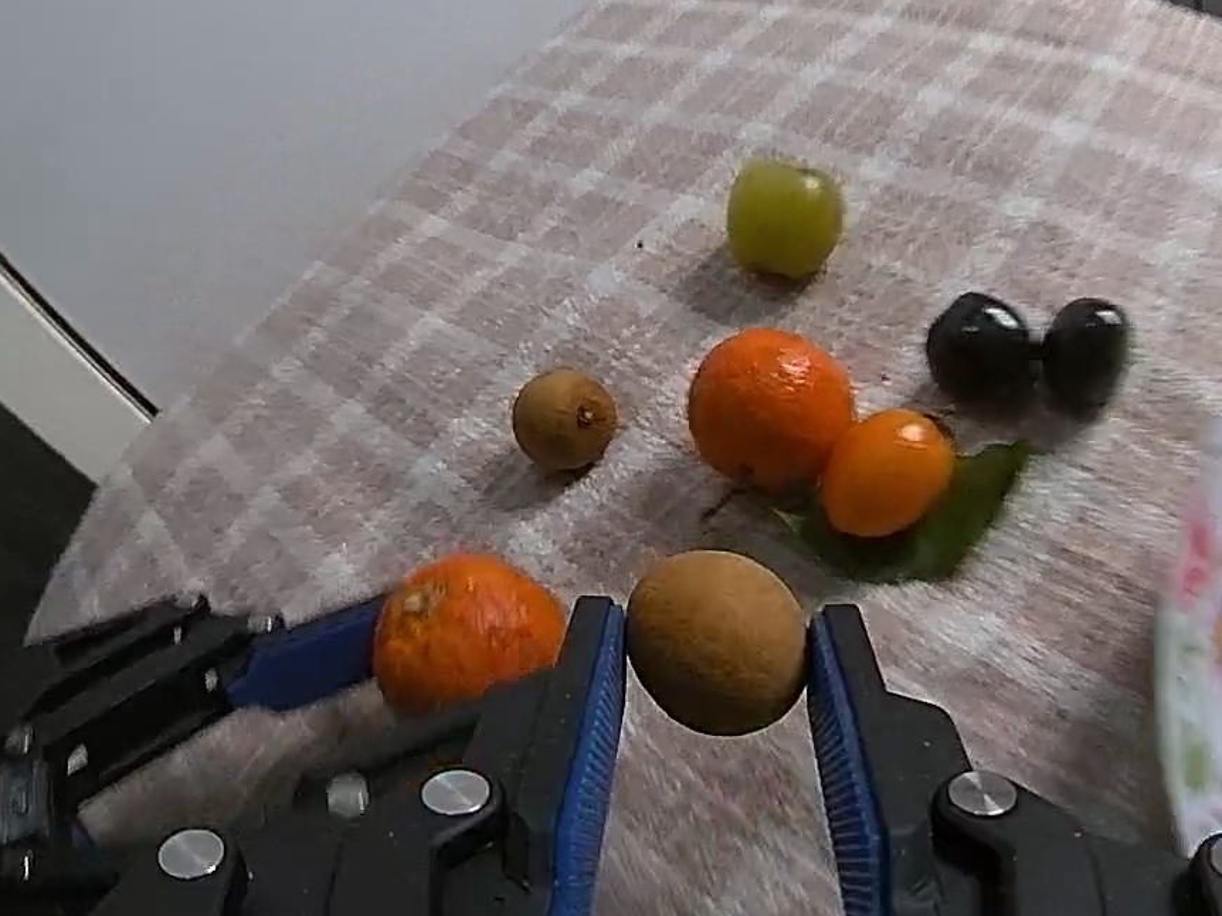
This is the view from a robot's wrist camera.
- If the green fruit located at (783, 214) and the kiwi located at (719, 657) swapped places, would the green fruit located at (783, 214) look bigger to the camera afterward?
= yes
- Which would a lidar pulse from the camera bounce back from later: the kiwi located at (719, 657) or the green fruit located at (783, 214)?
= the green fruit
